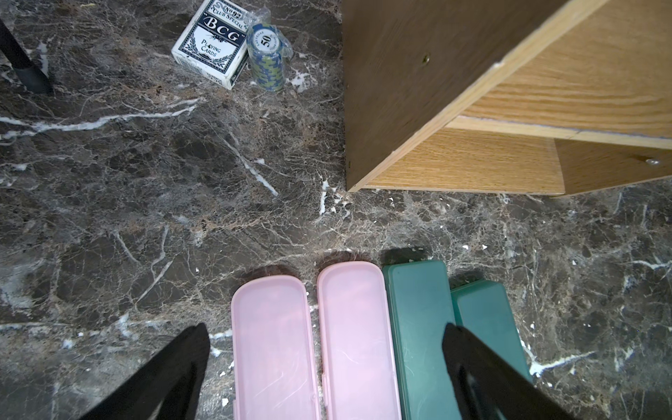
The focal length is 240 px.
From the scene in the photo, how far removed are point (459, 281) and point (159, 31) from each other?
464 millimetres

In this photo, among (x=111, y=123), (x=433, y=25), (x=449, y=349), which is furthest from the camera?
(x=111, y=123)

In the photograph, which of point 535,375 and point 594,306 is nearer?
point 535,375

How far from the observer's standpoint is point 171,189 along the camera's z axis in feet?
0.825

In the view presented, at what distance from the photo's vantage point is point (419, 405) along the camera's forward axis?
23.5 centimetres

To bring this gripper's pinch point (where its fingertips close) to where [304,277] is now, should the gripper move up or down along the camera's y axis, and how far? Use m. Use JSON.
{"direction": "down", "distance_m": 0.026}

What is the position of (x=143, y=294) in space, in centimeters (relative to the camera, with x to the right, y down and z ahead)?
(-18.2, 8.3, 22.9)

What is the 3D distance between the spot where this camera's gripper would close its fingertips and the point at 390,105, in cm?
15.1

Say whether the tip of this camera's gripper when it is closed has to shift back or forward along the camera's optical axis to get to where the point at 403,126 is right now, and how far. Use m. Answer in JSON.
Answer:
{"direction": "forward", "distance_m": 0.061}

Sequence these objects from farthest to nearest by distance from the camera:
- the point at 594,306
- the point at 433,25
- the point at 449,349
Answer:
1. the point at 594,306
2. the point at 433,25
3. the point at 449,349

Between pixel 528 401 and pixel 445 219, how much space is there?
0.266 meters

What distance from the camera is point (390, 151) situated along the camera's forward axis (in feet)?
0.566

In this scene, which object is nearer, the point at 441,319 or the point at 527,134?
the point at 527,134

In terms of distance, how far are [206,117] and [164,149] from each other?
56mm

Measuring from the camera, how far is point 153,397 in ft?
0.201

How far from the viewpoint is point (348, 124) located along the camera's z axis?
0.950ft

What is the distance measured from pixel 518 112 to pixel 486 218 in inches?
9.03

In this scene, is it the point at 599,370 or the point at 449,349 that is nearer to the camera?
the point at 449,349

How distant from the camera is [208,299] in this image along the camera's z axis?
0.240 m

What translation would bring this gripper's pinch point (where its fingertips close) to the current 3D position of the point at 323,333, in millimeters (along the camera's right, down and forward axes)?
(-8, 73, 145)

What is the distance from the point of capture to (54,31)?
0.841 ft

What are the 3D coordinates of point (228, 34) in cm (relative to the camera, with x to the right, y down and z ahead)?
(-11.9, -18.6, 27.6)

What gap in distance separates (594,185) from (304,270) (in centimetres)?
37.8

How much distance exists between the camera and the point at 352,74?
0.913 ft

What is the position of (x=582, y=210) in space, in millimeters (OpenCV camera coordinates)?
(387, 9, 360)

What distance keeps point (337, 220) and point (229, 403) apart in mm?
202

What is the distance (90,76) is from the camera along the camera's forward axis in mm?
255
